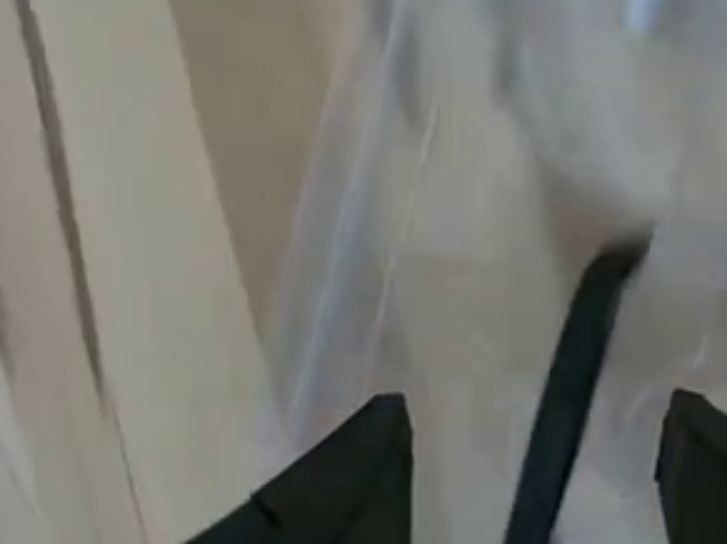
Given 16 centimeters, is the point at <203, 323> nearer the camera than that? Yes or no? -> No.
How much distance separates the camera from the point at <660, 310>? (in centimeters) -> 22.9 centimeters.
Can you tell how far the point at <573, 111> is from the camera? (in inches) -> 9.2 inches.
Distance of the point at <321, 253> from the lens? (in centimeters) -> 25.6 centimeters.
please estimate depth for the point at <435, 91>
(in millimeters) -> 245 millimeters.
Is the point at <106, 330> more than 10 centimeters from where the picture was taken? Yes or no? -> Yes.
